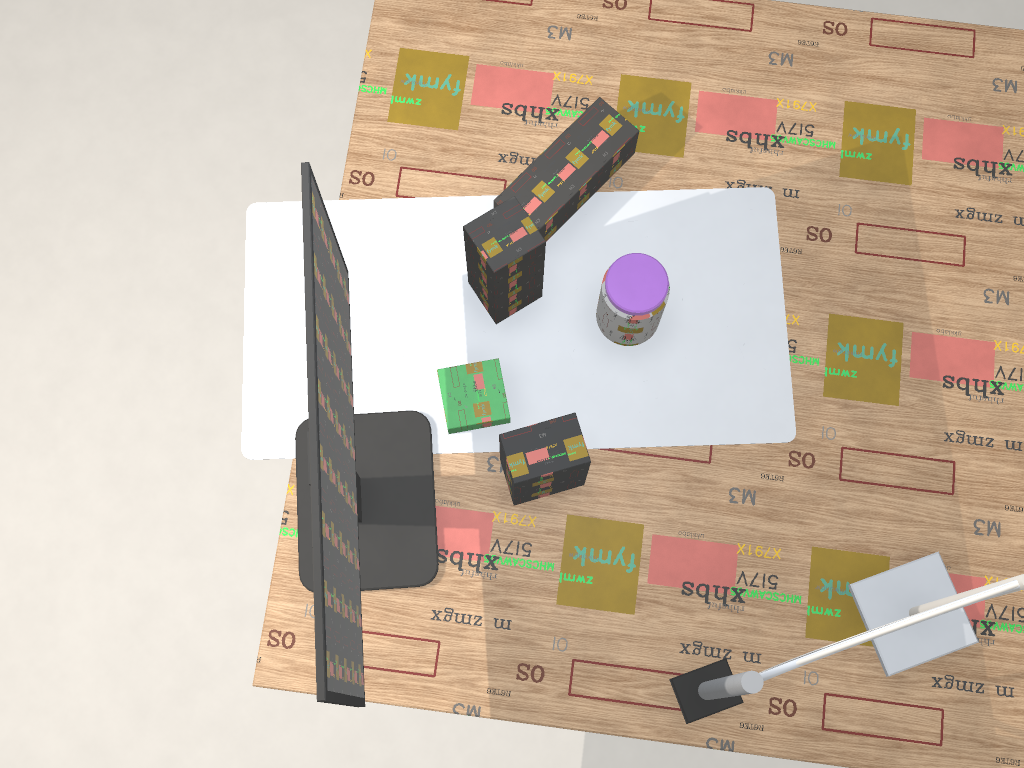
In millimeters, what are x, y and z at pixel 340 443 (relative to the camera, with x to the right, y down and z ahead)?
(-176, 61, 1342)

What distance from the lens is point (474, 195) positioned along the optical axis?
1722 mm

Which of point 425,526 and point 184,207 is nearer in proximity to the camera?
point 425,526

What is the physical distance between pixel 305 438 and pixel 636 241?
1.630 feet

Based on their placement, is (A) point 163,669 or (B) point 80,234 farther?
(B) point 80,234

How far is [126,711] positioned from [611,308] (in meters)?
1.184

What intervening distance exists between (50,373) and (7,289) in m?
0.184

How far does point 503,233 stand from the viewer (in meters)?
1.496

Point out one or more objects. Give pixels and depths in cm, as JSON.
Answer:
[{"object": "box", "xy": [473, 396], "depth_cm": 162.1}]

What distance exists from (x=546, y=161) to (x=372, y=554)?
0.538 metres

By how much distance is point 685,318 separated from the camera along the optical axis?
1.678 m

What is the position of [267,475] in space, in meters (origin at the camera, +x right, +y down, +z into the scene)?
(-0.430, 0.161, 2.297)

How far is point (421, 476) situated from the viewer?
1.615 metres

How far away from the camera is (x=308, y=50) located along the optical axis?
2.509m

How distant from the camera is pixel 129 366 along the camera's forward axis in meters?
2.348

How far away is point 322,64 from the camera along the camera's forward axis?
8.206 feet

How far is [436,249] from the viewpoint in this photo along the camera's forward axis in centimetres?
170.2

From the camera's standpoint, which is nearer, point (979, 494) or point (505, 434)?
point (505, 434)
